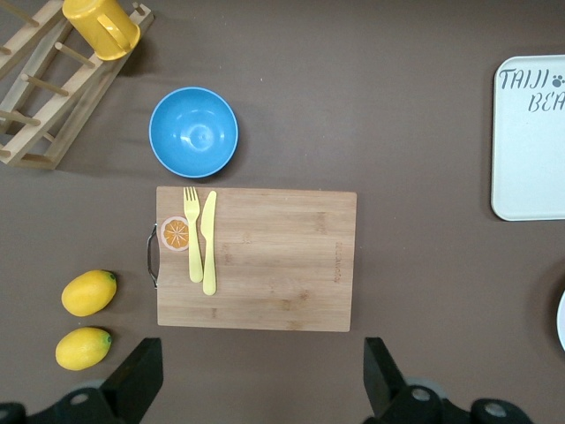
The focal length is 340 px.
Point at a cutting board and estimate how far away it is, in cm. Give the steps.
Pixel: (265, 257)
Edges: (159, 255), (353, 262)
Span in the image = √((353 − 159)² + (262 − 255)²) = 194 px
Actual span ≈ 32.4 cm
Distance from the camera = focal length × actual span ÷ span in the image = 340 × 32.4 ÷ 194 = 56.8 cm
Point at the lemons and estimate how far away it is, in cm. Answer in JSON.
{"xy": [89, 293], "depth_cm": 53.9}
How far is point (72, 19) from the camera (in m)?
0.444
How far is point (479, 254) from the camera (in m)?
0.583
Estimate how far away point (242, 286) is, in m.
0.574
